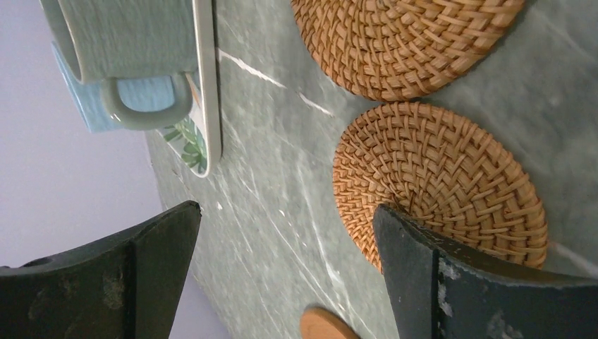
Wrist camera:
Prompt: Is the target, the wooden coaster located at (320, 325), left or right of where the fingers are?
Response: Right

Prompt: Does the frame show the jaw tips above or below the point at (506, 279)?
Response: Above

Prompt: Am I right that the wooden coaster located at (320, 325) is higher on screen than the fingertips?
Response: No

